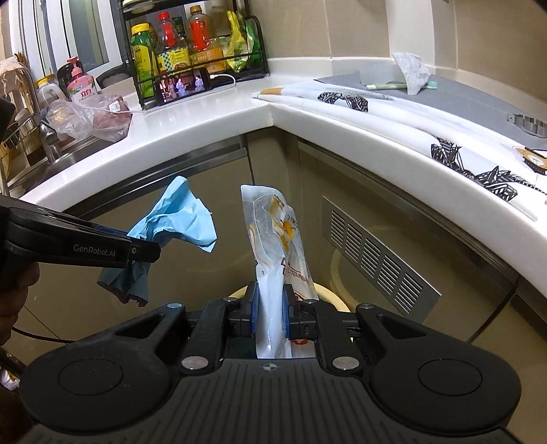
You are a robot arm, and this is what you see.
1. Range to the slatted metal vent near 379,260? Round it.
12 inches
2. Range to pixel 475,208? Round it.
6 inches
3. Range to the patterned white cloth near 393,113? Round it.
9 inches
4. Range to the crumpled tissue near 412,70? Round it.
14 inches
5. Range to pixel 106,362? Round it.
2 inches
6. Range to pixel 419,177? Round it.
7 inches
